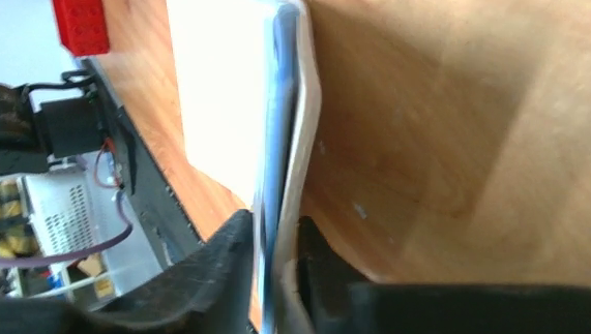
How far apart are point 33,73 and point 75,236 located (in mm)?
362

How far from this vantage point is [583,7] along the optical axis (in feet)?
0.258

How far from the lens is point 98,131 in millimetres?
470

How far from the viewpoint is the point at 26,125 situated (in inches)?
16.95

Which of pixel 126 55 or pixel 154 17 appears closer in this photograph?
pixel 154 17

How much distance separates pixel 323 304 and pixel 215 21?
5.26 inches

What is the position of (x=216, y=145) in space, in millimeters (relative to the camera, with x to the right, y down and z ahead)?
(-37, -10, 207)

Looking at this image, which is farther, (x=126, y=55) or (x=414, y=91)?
(x=126, y=55)

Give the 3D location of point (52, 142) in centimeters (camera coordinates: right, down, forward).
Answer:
(-24.7, -2.5, 44.7)

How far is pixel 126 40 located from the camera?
361 millimetres

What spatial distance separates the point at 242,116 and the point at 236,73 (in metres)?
0.017

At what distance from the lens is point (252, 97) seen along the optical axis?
0.173 meters

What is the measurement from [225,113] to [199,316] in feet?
0.449

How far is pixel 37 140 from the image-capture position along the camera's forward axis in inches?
17.27

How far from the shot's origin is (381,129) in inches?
5.14

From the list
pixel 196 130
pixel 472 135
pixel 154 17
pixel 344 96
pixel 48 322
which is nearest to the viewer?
pixel 48 322

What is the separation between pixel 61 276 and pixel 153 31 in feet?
13.914

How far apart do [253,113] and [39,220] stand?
2.773 ft

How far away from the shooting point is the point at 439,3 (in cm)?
10.4

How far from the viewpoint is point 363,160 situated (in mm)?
141

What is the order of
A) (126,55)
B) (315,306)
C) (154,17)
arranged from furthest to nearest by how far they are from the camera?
(126,55) > (154,17) > (315,306)

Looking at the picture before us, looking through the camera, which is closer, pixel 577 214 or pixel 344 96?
pixel 577 214

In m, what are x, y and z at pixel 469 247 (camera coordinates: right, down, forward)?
(0.044, 0.020, 0.113)
